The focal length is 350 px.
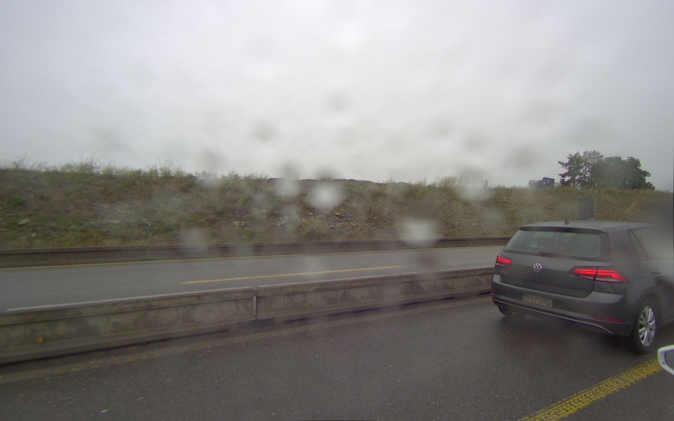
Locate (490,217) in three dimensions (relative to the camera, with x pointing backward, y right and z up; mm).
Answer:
(-30480, 13272, -389)

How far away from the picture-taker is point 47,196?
16.6 meters

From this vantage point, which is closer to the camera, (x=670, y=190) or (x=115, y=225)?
(x=115, y=225)

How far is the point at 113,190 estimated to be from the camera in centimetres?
1831

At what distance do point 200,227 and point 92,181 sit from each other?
634cm

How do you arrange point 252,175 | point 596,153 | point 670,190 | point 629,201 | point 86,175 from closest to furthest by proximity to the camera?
point 86,175
point 252,175
point 629,201
point 670,190
point 596,153

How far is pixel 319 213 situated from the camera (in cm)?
2260

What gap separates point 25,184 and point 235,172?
1090 centimetres

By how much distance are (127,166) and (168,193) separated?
287 cm

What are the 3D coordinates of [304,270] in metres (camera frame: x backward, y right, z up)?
(-8.83, -0.88, -1.41)

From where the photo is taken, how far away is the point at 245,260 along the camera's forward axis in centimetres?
1052

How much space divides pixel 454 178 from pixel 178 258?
99.0 feet

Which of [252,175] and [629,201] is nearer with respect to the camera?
[252,175]

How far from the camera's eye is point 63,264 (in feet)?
30.4

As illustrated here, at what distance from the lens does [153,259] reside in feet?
33.7

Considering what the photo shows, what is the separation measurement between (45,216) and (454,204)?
27.9 meters

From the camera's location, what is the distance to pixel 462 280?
6.58 metres

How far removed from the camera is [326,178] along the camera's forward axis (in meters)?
27.3

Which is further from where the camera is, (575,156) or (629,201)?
(575,156)

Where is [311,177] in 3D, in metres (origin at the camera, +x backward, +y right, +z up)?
(-27.08, -2.22, 2.69)

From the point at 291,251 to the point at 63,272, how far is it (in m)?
6.72

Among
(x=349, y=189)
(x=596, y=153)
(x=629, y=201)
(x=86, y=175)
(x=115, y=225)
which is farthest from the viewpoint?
(x=596, y=153)

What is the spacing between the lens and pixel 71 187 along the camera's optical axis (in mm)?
17316
